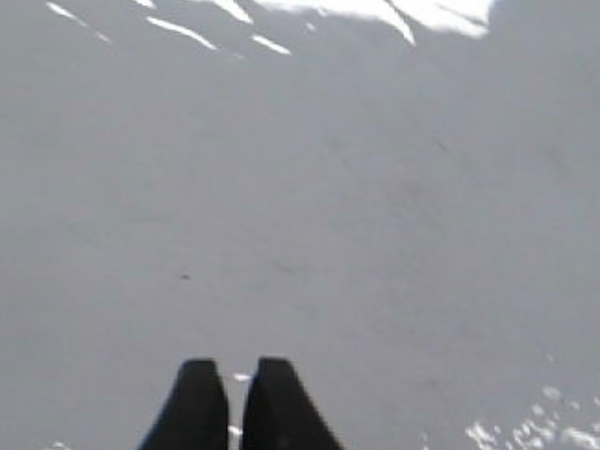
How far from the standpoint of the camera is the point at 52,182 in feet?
0.783

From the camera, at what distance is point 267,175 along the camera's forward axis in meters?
0.262

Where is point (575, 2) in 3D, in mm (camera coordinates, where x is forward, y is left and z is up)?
(309, -92, 75)

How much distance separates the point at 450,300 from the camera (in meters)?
0.279

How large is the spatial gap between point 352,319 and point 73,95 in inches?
4.00

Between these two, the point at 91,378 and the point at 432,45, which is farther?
the point at 432,45

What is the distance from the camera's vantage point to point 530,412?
284mm

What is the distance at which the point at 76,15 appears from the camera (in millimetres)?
245

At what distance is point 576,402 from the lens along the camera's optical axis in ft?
0.949

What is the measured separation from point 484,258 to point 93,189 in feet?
0.397

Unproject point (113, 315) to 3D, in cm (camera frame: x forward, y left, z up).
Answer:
(24.2, 4.9, -2.4)

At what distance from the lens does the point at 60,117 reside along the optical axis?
241 millimetres

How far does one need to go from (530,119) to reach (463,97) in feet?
0.080

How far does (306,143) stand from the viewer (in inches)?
10.53

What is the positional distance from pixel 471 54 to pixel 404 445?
0.400 ft

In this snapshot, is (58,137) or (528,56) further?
(528,56)

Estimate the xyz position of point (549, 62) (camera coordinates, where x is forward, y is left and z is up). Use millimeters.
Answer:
(302, -81, 53)

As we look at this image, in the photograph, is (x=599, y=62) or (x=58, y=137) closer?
(x=58, y=137)

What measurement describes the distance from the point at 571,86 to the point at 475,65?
0.117 feet

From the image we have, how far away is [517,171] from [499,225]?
0.019m

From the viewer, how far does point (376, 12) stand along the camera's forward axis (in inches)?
11.09
